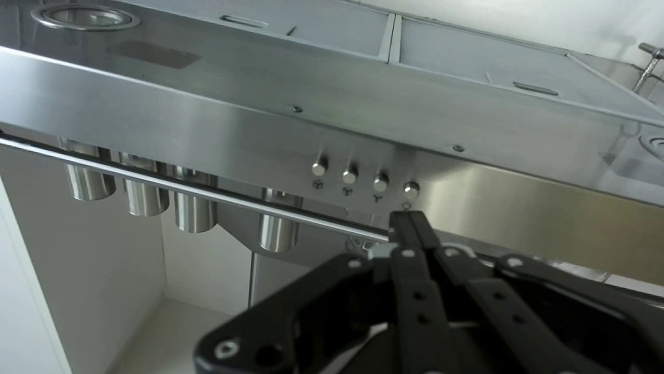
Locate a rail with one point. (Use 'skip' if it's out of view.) (197,189)
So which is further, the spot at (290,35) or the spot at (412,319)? That's the spot at (290,35).
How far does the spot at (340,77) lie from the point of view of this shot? 26.9 centimetres from the camera.
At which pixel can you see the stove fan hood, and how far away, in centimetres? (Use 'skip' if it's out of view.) (218,122), 20.8 centimetres
